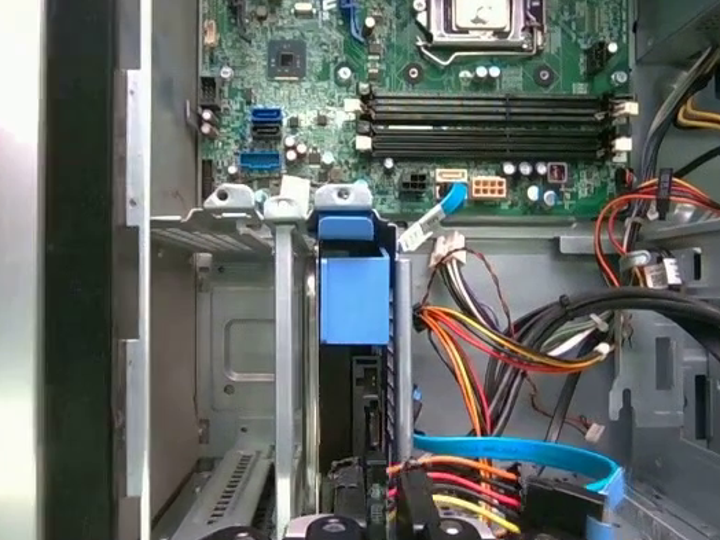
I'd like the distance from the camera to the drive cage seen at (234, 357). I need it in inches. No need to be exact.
approximately 12 inches

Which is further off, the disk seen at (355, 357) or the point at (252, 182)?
the point at (252, 182)

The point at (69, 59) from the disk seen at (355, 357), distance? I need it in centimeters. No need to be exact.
approximately 12 centimeters

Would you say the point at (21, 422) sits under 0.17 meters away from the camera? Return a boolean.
false

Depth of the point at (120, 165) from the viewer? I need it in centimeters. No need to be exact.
approximately 15 centimeters

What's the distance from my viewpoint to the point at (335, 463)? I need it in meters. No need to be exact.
approximately 0.17 meters

